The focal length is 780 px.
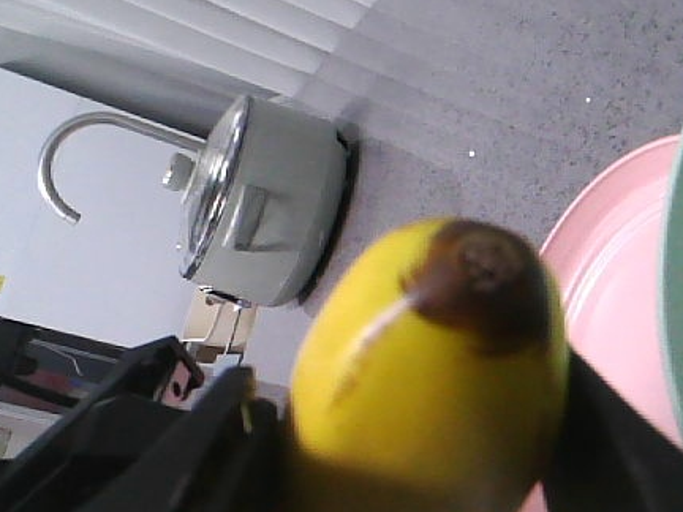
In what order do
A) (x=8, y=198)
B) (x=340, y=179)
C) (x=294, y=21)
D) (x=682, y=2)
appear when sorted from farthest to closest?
(x=8, y=198) > (x=294, y=21) > (x=340, y=179) > (x=682, y=2)

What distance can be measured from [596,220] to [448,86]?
13.65 inches

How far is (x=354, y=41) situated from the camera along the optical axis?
44.01 inches

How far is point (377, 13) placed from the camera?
1.043 m

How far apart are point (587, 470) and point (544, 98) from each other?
46.5cm

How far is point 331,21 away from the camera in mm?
1176

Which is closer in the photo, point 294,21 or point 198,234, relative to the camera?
point 198,234

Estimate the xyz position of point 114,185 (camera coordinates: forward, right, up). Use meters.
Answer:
(1.863, -0.531, 0.167)

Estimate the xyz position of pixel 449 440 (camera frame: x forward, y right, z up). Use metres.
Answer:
(0.086, 0.012, -0.020)

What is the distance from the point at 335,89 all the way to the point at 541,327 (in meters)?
1.085

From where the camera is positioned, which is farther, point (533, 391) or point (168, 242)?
point (168, 242)

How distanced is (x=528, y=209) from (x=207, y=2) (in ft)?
2.944

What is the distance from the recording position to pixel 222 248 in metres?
0.883

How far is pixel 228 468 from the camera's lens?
0.087 meters

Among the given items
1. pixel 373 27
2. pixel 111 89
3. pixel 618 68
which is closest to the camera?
pixel 618 68

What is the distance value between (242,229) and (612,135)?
518 millimetres

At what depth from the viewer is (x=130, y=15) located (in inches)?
53.24

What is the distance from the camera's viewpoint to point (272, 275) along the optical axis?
0.907 metres

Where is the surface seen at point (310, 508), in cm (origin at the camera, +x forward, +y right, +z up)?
(9.4, -0.4, -2.9)

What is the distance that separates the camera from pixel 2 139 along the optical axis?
181.3 centimetres

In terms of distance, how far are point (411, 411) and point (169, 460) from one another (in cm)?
2.6

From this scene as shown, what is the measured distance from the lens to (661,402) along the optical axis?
0.326m

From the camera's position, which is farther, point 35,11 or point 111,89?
point 111,89
